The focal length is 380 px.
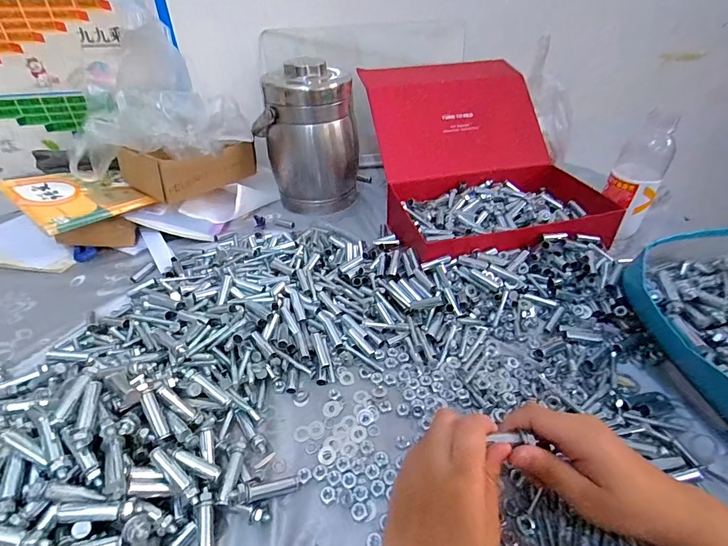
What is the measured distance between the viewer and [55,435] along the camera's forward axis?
0.29m

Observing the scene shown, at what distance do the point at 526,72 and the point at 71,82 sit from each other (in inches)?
32.48

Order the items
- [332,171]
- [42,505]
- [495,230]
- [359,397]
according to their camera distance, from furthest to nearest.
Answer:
[332,171]
[495,230]
[359,397]
[42,505]

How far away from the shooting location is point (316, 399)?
1.296ft

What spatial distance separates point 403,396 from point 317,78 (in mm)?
498

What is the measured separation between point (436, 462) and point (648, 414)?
0.818 feet

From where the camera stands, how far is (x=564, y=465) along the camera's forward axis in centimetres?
25.5

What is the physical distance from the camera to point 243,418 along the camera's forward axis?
1.215 ft

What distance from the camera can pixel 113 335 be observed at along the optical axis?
17.47 inches

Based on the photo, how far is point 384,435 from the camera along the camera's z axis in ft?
1.19

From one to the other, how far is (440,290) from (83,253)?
1.847 ft

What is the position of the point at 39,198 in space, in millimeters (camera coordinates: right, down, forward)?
(-497, -114, 581)

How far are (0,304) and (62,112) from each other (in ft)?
1.27

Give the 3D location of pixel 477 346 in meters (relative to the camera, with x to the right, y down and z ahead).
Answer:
(0.131, 0.085, 0.437)

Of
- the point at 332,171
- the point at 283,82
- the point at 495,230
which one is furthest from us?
the point at 332,171

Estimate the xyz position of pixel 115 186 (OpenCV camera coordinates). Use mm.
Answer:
(-428, -149, 652)

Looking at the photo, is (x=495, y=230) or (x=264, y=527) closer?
(x=264, y=527)

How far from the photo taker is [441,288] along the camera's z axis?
1.584 feet

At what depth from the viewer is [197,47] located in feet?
2.29

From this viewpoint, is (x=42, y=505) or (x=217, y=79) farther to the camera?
(x=217, y=79)

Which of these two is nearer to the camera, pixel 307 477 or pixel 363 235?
pixel 307 477

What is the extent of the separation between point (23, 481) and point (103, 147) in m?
0.46

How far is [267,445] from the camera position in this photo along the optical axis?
354mm
